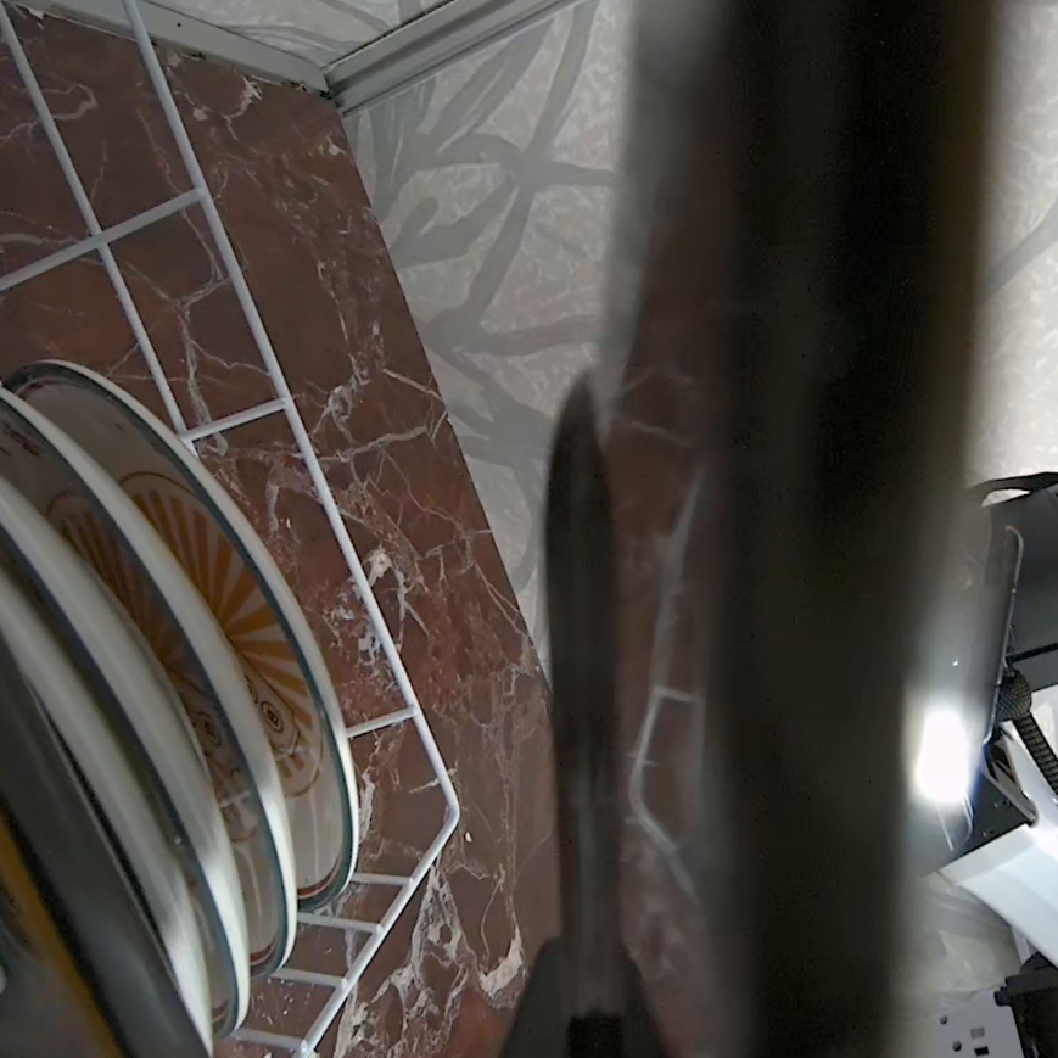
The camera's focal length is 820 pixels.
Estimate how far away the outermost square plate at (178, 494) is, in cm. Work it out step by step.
Actual span ≈ 16.0 cm
Opposite edges: (80, 366), (356, 854)
Apparent span = sqrt((356 - 80)^2 + (854 - 366)^2) = 561 px
Distance from the camera = focal length * actual span / apparent span = 820 * 16.0 / 561 = 23.4 cm
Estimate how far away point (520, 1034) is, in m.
0.062
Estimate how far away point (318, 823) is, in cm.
24.1
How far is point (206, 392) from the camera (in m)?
0.471
